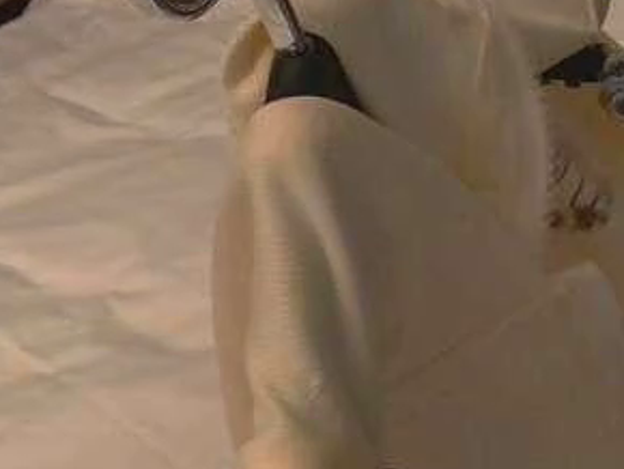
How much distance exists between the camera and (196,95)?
3.638ft

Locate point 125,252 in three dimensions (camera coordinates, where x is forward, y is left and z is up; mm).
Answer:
(836, 186, -18)

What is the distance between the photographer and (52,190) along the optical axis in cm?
99.2

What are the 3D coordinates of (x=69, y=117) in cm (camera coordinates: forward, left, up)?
(116.7, 33.5, 16.2)

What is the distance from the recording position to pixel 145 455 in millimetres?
612

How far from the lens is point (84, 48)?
139.8cm

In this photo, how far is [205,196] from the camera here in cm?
88.7

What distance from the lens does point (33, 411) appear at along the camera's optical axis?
0.66 m

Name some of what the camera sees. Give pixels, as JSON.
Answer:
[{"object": "shirt", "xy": [405, 261]}]

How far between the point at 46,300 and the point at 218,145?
285 millimetres

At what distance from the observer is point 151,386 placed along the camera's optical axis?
666 mm

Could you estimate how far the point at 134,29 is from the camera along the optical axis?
4.587ft
